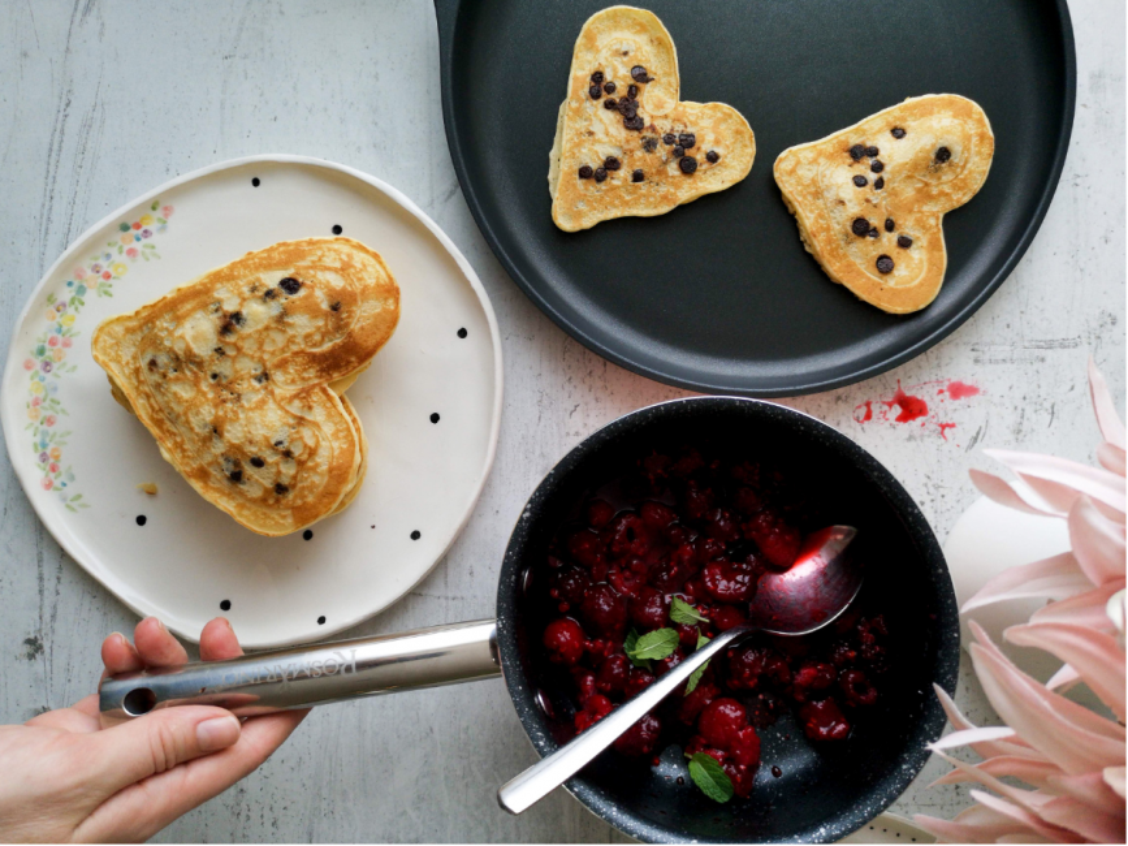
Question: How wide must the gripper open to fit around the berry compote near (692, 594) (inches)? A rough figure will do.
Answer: 6 inches

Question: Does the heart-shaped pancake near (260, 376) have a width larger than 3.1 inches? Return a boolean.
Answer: true

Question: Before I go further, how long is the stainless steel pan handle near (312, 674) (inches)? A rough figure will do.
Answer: 6 inches

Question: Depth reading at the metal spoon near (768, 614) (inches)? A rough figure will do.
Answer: 17 inches

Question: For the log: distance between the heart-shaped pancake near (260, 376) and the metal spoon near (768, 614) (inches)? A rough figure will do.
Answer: 9 inches

